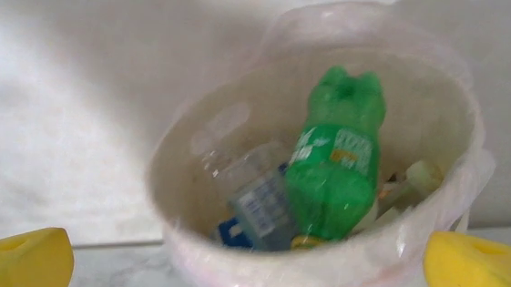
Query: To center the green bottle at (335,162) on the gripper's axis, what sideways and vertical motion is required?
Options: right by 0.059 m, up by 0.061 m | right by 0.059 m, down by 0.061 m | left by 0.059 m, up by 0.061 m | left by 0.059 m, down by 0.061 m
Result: right by 0.059 m, down by 0.061 m
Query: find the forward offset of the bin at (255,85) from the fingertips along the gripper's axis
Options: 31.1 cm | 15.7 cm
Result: 31.1 cm
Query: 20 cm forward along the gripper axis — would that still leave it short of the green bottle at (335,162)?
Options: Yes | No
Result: No
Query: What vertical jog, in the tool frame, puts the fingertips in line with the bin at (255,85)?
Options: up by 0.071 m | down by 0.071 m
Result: down by 0.071 m
